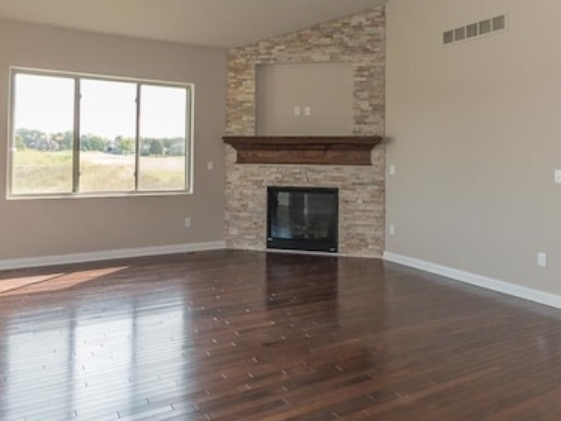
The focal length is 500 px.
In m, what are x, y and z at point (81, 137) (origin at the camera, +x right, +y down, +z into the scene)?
(-2.44, -0.92, 6.19)

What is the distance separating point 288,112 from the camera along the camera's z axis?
23.1ft

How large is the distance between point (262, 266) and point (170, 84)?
2.78 m

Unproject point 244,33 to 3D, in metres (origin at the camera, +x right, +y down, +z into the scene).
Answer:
(-0.48, -2.39, 6.52)

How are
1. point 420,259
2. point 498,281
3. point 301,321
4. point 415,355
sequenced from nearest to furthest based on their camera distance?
point 415,355 → point 301,321 → point 498,281 → point 420,259

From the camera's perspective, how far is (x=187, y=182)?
6.93 m

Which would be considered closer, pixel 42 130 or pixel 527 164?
pixel 527 164

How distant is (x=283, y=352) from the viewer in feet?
11.0

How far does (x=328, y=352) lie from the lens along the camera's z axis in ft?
11.0

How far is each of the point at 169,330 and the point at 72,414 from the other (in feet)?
4.02

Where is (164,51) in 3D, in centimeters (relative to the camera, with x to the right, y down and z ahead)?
(-154, -213, 653)

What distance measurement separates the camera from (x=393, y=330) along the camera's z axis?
379 centimetres

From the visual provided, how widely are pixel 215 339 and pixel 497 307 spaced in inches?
97.0

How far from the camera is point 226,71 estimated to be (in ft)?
22.8

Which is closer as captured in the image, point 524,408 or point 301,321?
point 524,408

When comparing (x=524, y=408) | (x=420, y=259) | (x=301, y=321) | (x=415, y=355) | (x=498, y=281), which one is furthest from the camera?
(x=420, y=259)

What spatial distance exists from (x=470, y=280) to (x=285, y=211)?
2748 mm

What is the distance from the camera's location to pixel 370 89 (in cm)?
645

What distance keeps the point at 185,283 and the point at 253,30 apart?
3441 millimetres

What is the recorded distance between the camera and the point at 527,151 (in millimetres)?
4519

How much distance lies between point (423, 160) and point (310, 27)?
8.04 ft

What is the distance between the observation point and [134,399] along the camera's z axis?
275cm
